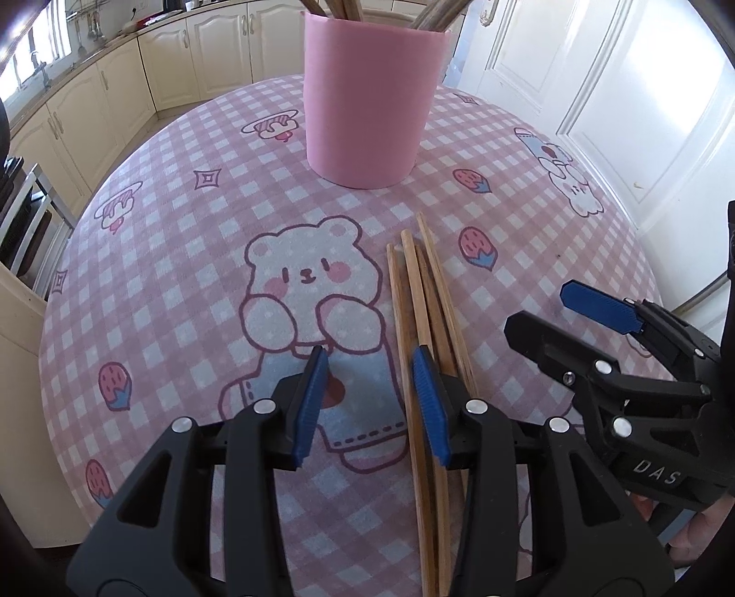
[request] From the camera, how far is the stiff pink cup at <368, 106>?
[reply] Roughly 13 cm.
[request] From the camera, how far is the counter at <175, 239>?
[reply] Roughly 15 cm.
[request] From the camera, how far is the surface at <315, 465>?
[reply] Roughly 10 cm.
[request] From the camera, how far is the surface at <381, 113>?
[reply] Roughly 13 cm.
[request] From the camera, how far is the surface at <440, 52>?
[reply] Roughly 11 cm.
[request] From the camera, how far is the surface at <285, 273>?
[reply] Roughly 14 cm.
